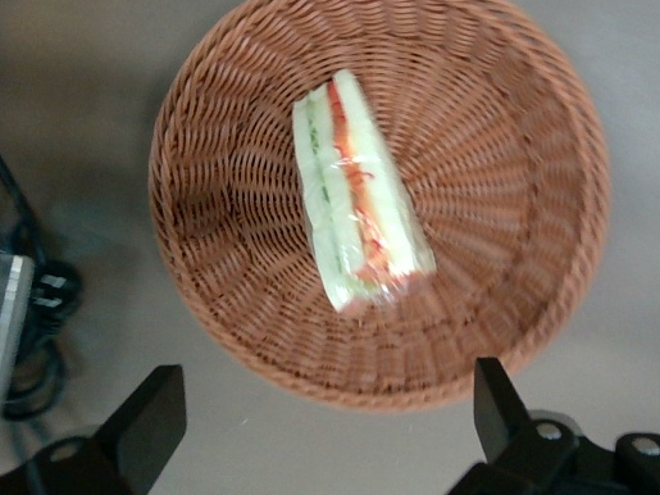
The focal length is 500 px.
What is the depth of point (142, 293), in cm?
39.5
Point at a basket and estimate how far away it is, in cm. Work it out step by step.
Location: (483, 109)
Endpoints: (150, 185), (608, 185)
Apparent size = 608 − 150 = 458 px
True size ≈ 29.1 cm
Distance from the camera = focal length × true size ÷ apparent size = 500 × 29.1 ÷ 458 = 31.8 cm
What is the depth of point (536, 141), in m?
0.338
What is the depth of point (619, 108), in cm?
35.1
